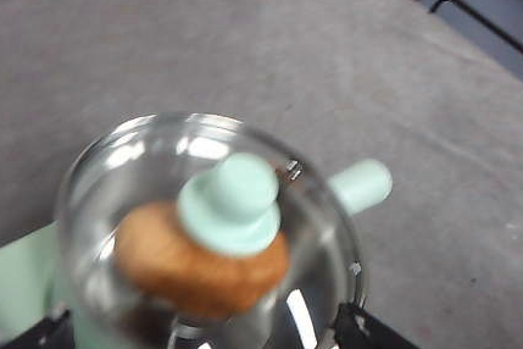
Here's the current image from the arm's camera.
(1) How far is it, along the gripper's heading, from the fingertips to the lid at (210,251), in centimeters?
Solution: 13.9 centimeters
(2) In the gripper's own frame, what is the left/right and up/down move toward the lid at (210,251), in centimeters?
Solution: right by 0.1 centimeters, then down by 5.2 centimeters
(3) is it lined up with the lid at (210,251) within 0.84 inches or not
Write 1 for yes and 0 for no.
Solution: 0
